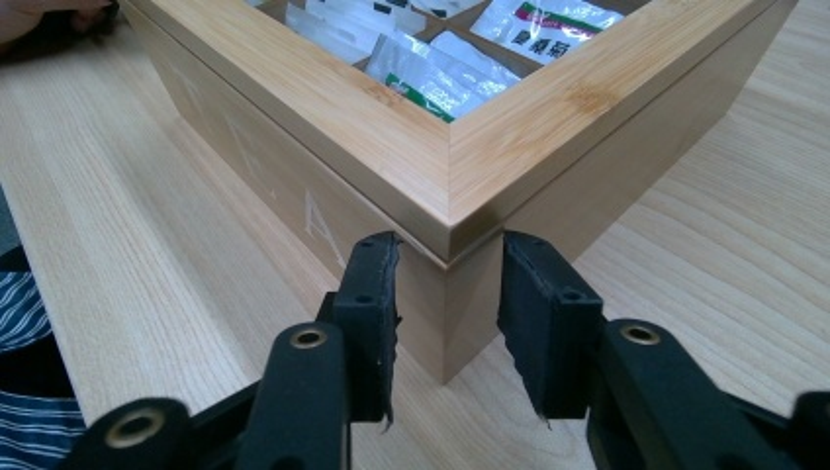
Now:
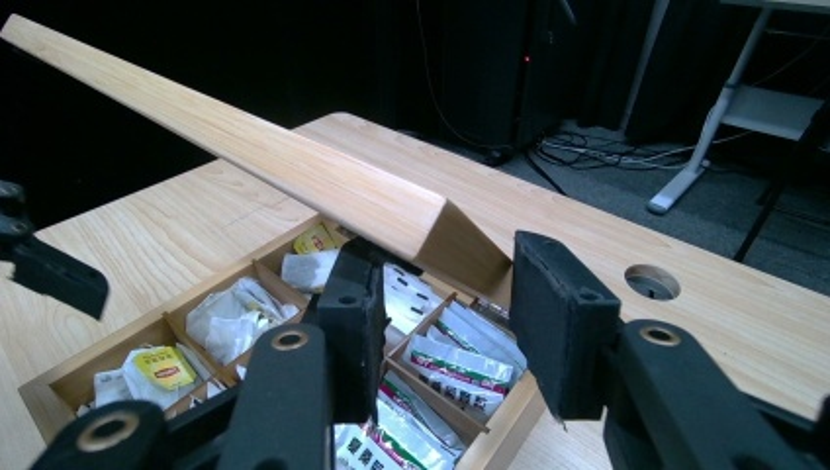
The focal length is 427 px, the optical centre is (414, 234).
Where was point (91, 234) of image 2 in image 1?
out of view
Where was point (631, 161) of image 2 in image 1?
hidden
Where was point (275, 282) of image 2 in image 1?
out of view
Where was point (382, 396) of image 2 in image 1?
[550, 9]
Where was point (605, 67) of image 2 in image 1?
out of view
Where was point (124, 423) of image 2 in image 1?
on the gripper
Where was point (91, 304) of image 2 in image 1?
moved
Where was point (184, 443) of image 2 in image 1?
on the gripper
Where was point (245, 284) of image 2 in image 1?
out of view
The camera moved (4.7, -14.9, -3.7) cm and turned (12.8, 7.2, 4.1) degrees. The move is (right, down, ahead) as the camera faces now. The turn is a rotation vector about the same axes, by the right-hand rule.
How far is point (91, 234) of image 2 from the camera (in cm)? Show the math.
In image 1: out of view, so can't triangulate
Depth by eye ≈ 47.2 cm
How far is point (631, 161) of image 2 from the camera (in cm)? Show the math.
In image 1: hidden, so can't triangulate
Depth by eye ≈ 199.6 cm
